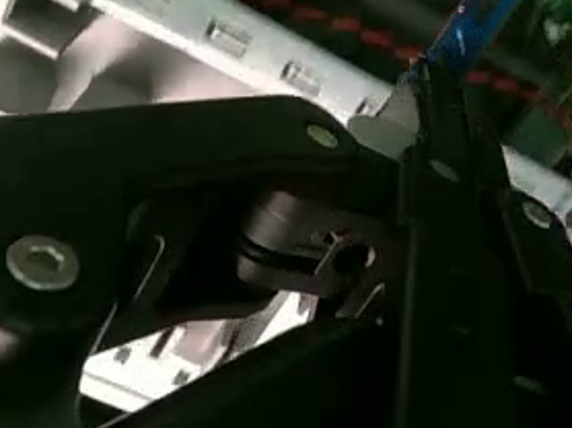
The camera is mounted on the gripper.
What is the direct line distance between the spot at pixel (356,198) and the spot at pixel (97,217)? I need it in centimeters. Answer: They're about 4.4cm apart.
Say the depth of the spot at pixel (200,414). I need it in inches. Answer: The camera is 2.9in from the spot at pixel (200,414).
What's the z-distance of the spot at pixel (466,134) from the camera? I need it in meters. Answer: Around 0.140m.
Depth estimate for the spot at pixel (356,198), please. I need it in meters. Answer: About 0.118m.
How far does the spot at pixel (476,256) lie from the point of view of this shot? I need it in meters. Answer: 0.099m or so.
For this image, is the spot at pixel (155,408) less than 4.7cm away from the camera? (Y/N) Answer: N
